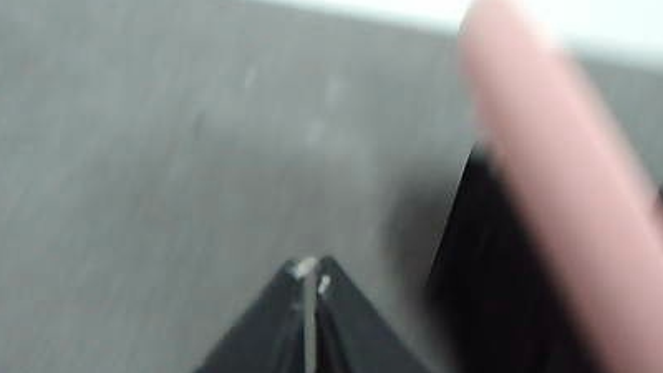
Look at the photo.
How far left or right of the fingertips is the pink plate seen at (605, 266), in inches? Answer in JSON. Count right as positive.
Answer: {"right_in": 3.1}
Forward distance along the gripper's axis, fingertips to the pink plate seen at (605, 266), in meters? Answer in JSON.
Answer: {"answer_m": 0.072}
